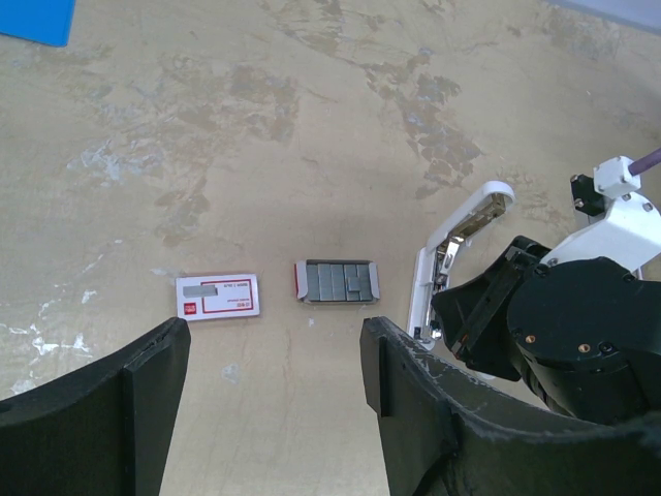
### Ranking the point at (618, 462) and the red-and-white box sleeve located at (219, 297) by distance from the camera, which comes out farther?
The red-and-white box sleeve located at (219, 297)

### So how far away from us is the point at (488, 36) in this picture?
23.5 in

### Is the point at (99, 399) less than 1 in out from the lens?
Nope

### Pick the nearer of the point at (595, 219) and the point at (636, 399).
The point at (636, 399)

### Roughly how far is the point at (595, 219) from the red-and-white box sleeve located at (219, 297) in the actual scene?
11.0 in

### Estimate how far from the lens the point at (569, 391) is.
7.8 in

